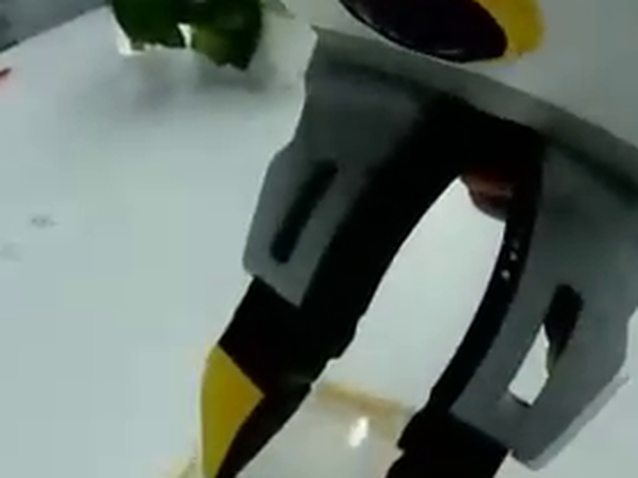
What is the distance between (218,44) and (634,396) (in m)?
0.569

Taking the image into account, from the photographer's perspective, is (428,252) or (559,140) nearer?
(559,140)

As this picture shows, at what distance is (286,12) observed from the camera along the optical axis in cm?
54.6

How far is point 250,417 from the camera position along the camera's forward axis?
0.391ft

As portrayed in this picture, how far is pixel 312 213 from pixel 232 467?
78 millimetres

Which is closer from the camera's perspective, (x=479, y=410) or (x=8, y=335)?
(x=479, y=410)

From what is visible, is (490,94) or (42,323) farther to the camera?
(42,323)

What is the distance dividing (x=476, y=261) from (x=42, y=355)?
339 mm

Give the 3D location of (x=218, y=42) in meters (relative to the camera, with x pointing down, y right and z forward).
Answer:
(-0.250, -0.115, 0.563)

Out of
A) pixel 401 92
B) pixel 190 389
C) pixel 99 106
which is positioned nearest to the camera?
pixel 401 92

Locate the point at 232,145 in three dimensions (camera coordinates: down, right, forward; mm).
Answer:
(-100, -88, 499)

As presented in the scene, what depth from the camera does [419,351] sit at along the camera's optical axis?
31.2cm

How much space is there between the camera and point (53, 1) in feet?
3.631

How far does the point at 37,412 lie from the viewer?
0.244 metres

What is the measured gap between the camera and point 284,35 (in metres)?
0.564

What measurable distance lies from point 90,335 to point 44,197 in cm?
19.3

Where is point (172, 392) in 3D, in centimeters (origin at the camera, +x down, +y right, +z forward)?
(8.9, -8.7, 26.8)

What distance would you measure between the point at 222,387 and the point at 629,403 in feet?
1.060

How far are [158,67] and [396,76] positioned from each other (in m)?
0.674

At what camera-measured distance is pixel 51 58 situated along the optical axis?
29.75 inches

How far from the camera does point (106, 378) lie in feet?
0.884

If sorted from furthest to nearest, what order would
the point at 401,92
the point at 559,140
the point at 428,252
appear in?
the point at 428,252
the point at 401,92
the point at 559,140

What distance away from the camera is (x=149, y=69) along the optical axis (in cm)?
67.5
